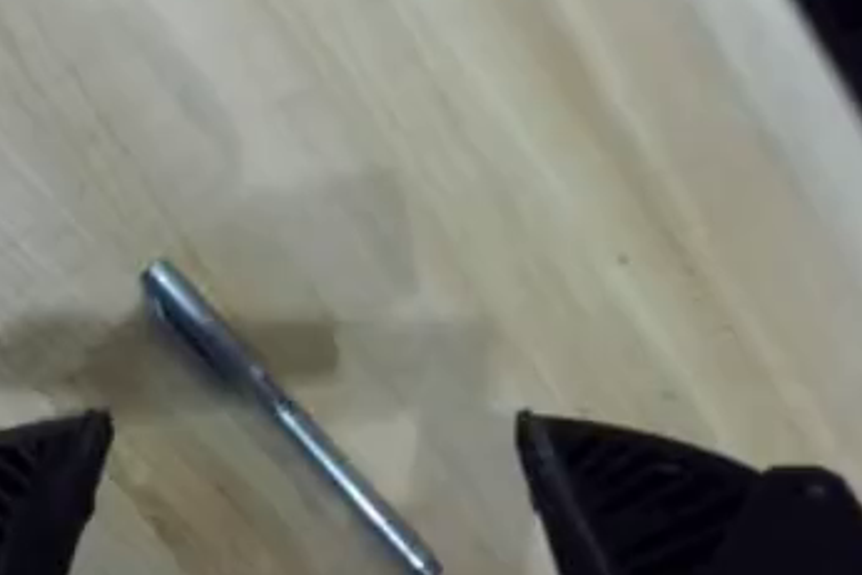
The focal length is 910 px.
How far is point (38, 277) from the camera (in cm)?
28.5
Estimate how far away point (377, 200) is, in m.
0.313
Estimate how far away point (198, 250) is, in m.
0.298
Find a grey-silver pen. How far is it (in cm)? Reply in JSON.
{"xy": [180, 307], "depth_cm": 29.0}
